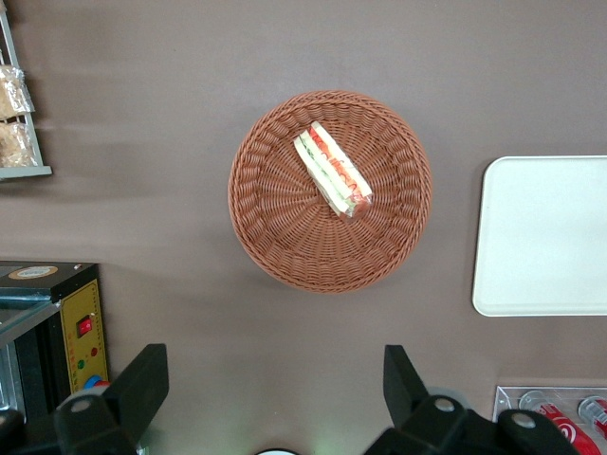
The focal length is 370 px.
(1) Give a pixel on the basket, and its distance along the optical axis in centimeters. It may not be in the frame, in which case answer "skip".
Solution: (275, 237), 58.4 centimetres
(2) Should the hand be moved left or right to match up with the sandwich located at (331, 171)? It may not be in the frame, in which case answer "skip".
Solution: Right
